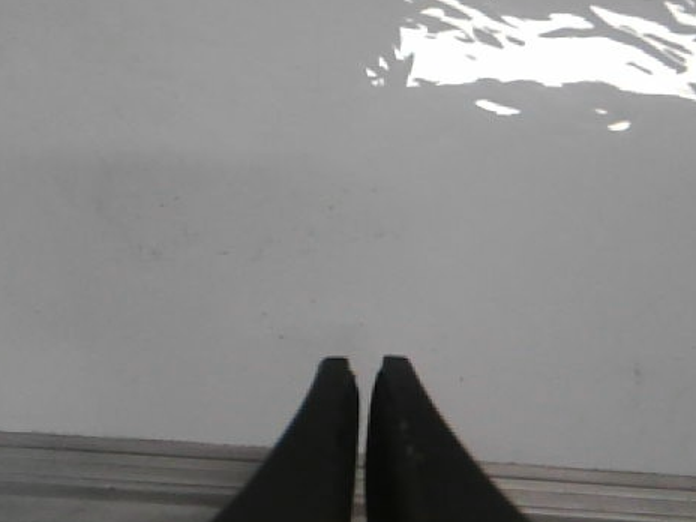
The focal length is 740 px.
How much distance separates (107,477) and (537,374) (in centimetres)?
9.8

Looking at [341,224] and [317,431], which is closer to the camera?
[317,431]

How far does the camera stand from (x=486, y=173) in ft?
0.581

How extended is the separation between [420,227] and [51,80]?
3.84 inches

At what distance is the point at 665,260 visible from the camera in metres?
0.173

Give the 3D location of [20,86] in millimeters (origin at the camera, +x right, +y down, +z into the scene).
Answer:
(-80, -43, 182)

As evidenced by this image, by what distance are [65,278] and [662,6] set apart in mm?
160

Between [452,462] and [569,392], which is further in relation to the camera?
[569,392]

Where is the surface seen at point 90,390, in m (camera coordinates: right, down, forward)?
(-0.058, 0.029, 0.174)

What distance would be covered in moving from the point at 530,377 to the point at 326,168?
2.69 inches

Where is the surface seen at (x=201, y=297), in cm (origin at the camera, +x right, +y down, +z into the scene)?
(-3.4, 0.8, 17.6)

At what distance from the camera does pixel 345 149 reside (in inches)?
7.04

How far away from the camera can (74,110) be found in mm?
181

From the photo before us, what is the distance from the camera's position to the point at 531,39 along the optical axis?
0.181 meters

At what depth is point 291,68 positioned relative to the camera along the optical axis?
0.595 feet

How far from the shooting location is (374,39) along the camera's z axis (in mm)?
182

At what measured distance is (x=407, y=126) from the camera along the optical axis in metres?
0.179

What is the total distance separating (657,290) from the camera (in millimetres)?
173

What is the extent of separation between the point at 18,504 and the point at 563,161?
0.471 ft

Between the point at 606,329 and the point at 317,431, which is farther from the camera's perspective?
the point at 606,329

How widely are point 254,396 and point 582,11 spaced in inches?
4.87
